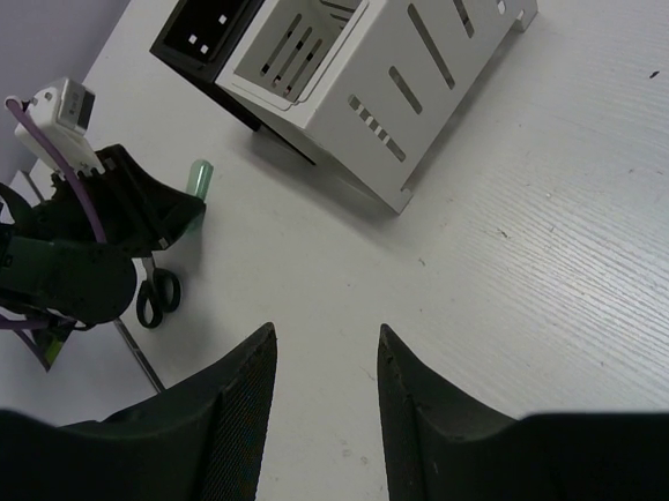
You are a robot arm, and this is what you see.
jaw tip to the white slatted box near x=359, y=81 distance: 17.9 cm
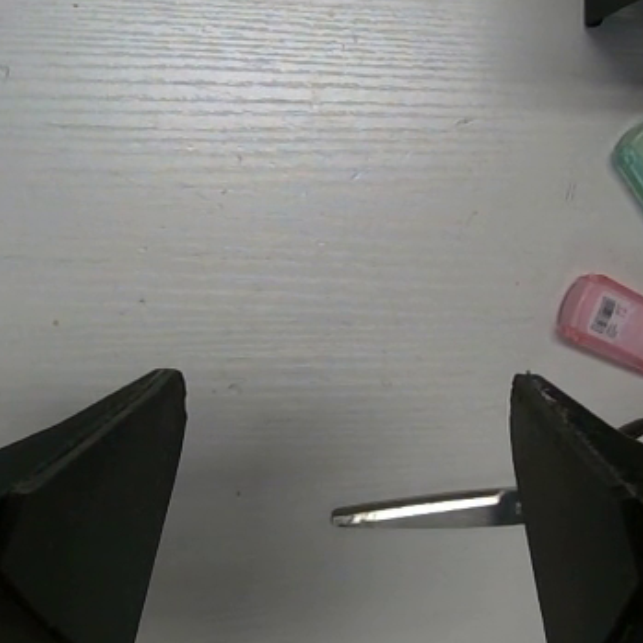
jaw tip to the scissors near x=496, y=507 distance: 14.9 cm
